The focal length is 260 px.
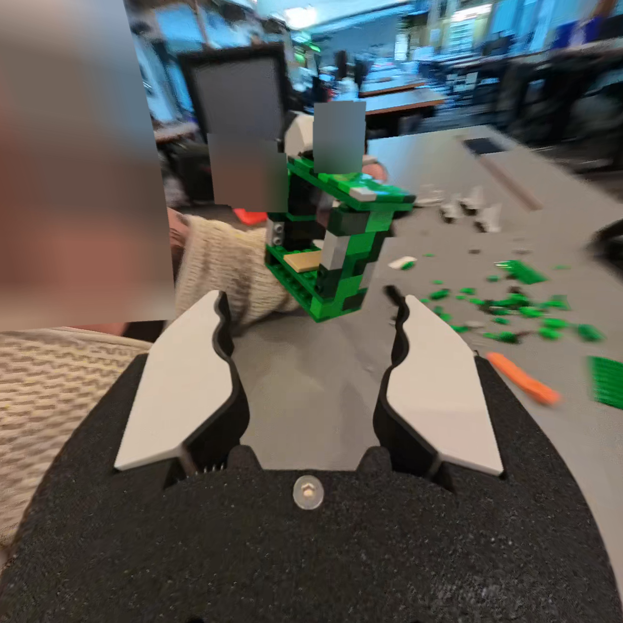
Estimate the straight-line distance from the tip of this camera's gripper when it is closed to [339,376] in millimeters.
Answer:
223

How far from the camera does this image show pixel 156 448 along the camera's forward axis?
6.0 centimetres

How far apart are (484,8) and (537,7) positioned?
2.761 feet

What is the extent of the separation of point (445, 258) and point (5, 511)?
0.616 meters

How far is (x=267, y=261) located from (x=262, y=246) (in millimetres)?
245

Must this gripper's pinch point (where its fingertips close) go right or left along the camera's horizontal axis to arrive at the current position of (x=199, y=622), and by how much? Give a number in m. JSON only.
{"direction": "left", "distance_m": 0.016}

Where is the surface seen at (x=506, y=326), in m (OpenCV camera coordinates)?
(0.267, 0.021, 0.359)

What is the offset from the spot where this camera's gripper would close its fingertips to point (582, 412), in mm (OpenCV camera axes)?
(275, 112, 123)

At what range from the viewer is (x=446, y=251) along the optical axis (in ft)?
1.677

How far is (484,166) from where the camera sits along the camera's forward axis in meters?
0.908

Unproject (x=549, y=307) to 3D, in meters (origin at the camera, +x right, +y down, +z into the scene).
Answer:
(0.338, -0.006, 0.371)

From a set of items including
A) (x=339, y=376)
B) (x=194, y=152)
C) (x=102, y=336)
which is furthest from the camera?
(x=339, y=376)

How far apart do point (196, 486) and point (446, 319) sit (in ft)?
1.316

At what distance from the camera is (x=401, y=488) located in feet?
0.163

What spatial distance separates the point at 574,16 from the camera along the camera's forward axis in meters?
3.533

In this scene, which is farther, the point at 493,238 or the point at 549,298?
the point at 493,238

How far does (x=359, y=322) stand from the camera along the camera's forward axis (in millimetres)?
409

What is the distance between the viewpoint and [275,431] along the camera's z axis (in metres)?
0.301

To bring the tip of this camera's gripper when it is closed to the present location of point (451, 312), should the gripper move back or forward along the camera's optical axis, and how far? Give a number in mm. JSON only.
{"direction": "forward", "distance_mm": 249}

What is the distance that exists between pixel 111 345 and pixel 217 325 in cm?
23.3

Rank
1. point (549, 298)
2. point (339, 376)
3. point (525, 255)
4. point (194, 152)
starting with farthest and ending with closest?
point (525, 255)
point (549, 298)
point (339, 376)
point (194, 152)

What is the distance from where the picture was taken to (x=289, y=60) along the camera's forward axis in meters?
4.749

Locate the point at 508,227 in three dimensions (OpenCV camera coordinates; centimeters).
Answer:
(44.6, -19.0, 59.3)

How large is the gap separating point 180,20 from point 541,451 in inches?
302.60

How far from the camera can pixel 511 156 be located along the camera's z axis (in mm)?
932

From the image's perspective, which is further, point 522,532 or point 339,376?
point 339,376
